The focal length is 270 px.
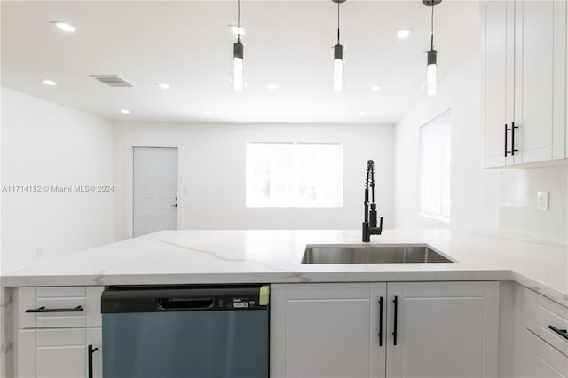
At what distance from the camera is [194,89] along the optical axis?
3.64m

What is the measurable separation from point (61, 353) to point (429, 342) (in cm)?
141

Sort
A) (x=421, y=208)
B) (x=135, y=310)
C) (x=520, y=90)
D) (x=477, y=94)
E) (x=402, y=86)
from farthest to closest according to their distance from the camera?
1. (x=421, y=208)
2. (x=402, y=86)
3. (x=477, y=94)
4. (x=520, y=90)
5. (x=135, y=310)

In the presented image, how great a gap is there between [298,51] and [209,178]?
361 centimetres

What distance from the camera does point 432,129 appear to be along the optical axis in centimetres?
377

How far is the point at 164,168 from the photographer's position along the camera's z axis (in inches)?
221

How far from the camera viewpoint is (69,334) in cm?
102

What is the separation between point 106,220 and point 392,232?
215 inches

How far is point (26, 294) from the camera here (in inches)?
39.8

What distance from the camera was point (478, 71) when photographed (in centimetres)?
255

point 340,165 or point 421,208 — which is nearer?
point 421,208

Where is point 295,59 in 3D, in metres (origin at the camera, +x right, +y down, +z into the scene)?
(0.11, -1.31, 2.76)

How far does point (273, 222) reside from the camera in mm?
5598

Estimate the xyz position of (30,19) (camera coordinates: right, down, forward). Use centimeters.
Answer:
(-199, -133, 213)

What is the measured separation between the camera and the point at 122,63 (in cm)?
288

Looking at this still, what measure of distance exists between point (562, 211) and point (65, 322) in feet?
8.12

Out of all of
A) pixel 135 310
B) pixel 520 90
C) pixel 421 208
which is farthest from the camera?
pixel 421 208

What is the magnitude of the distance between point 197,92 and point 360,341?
3.66 metres

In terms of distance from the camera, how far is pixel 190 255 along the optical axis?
4.21 ft

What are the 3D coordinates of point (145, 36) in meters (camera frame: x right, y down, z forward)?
(-1.21, -1.32, 2.36)

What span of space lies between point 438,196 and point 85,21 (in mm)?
4183

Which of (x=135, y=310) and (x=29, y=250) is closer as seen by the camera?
(x=135, y=310)

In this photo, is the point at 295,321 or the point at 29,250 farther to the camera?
the point at 29,250
